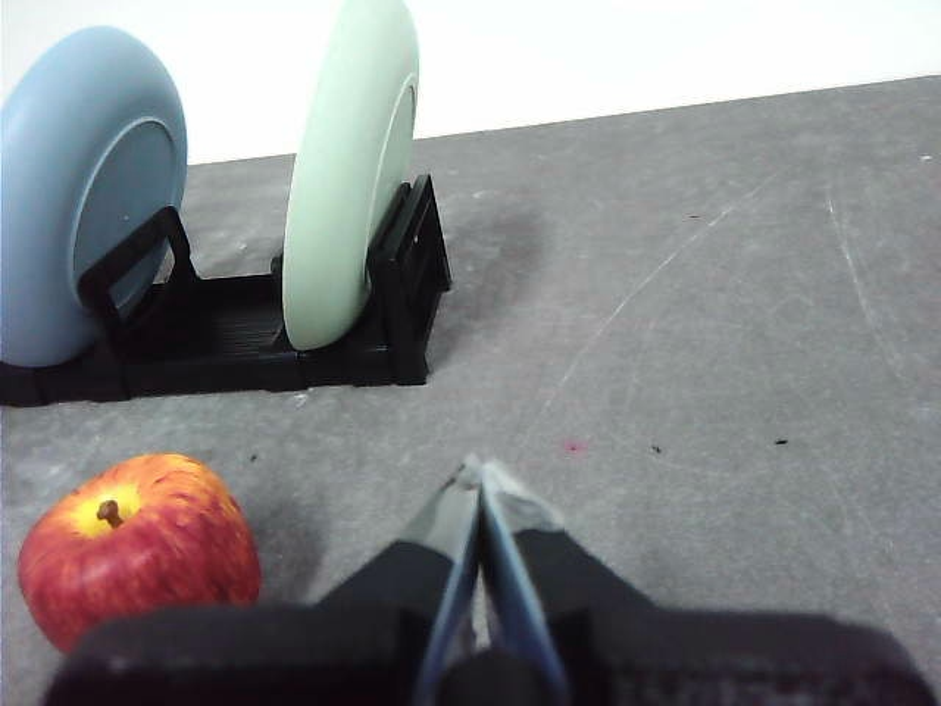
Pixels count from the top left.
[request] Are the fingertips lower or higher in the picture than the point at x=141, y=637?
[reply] Higher.
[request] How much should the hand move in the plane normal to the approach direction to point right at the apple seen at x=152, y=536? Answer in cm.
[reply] Left 10.4 centimetres and down 5.8 centimetres.
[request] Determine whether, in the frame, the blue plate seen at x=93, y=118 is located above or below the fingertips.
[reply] Above.
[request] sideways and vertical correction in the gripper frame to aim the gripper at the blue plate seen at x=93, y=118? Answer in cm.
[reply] Left 18.8 centimetres and up 6.1 centimetres.
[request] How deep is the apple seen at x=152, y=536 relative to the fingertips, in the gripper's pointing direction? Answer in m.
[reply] 0.060 metres.
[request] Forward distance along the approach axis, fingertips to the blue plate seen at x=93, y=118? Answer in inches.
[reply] 9.0 inches.
